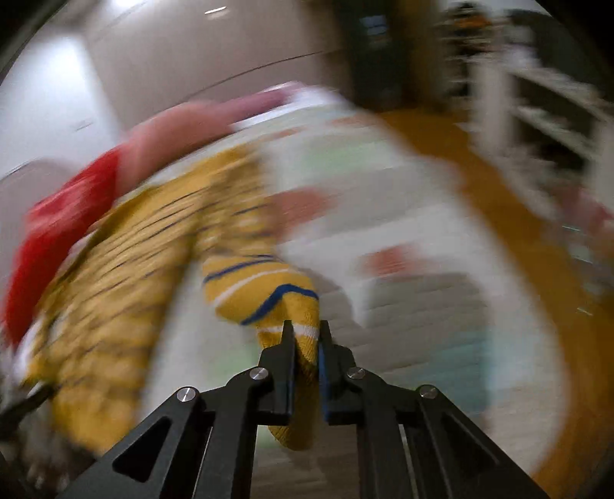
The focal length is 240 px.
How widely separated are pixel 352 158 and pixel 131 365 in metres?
0.373

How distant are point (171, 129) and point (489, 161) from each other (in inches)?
65.31

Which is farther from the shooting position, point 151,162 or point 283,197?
point 151,162

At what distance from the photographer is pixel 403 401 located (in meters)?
0.065

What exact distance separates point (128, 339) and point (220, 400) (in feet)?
0.629

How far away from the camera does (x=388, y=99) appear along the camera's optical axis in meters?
2.228

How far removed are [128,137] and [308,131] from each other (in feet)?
2.445

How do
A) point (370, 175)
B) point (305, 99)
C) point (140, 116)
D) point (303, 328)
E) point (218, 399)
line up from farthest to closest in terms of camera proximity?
point (140, 116), point (305, 99), point (370, 175), point (303, 328), point (218, 399)

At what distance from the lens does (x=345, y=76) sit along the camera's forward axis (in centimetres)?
201.4

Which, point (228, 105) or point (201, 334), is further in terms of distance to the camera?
point (228, 105)

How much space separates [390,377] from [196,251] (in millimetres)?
239

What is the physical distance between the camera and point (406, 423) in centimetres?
6.2

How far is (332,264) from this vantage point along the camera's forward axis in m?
0.201

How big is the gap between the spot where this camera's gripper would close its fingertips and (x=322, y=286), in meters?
0.065

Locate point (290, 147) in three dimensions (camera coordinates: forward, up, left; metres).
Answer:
(0.392, 0.213, 0.024)

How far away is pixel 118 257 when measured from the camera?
30.5 centimetres

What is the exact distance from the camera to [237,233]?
253mm

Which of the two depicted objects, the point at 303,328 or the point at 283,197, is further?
the point at 283,197

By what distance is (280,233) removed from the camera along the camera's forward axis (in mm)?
244

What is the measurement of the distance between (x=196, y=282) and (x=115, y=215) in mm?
402

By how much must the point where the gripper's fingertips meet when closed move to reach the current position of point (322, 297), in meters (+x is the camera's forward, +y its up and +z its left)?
(0.054, 0.011, -0.014)

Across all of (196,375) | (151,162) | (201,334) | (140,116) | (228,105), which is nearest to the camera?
(196,375)

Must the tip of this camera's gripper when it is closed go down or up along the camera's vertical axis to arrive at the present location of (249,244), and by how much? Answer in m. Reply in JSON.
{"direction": "up", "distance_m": 0.057}

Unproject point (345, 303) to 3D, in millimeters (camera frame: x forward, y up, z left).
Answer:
(174, -29, -31)

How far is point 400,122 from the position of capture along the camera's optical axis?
1696 millimetres

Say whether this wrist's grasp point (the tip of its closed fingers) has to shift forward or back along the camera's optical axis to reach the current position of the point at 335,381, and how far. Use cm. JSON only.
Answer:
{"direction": "back", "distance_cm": 5.3}

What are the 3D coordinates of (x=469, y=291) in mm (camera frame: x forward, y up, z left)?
(150, -21, -129)
